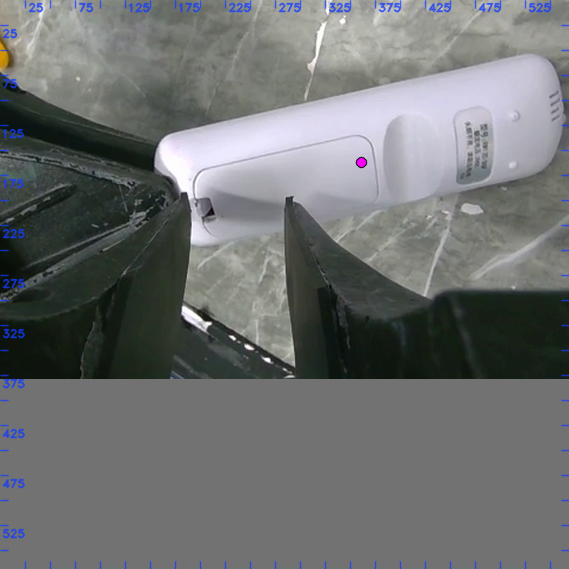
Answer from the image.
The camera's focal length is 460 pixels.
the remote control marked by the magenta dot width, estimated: 0.040 metres
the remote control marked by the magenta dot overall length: 0.126 metres
